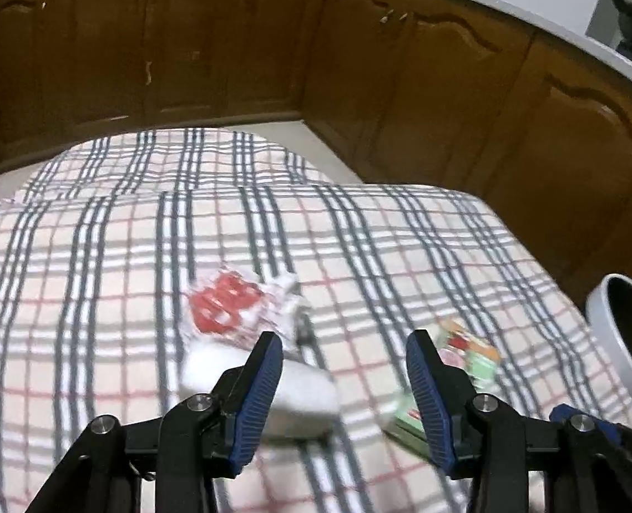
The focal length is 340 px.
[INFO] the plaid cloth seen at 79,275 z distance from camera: 8.8 inches.
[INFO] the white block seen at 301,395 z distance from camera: 6.1 inches.
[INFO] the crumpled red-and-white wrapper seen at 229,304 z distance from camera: 7.2 inches.
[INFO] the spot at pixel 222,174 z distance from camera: 17.3 inches.
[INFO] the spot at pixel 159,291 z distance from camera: 9.1 inches.
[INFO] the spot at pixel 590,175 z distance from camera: 20.7 inches.
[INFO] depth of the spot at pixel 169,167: 17.0 inches.
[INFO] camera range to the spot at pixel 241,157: 18.7 inches.
